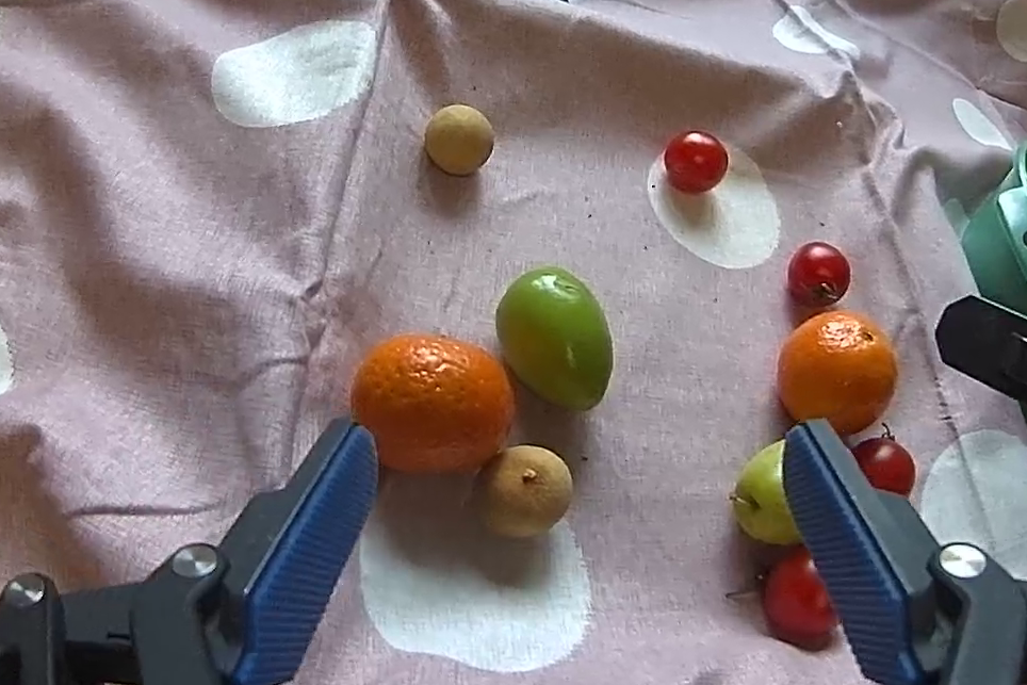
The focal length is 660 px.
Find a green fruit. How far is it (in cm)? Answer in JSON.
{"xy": [554, 333], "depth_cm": 18.8}
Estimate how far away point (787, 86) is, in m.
0.323
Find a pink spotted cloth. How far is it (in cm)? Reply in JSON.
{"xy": [86, 213], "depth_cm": 16.5}
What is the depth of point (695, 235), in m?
0.278
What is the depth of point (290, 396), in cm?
14.6
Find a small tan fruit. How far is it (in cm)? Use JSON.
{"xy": [524, 487], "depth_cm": 16.3}
